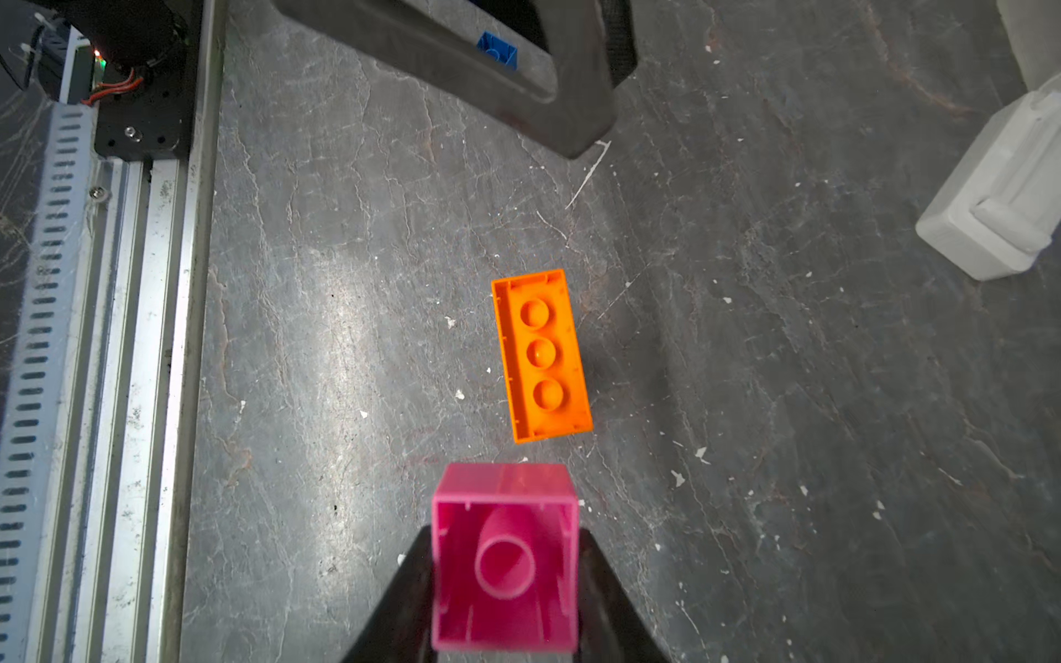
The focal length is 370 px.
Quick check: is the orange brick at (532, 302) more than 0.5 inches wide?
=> Yes
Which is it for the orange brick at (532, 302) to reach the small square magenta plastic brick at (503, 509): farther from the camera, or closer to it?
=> closer
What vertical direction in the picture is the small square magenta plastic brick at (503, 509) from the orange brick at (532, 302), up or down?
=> down
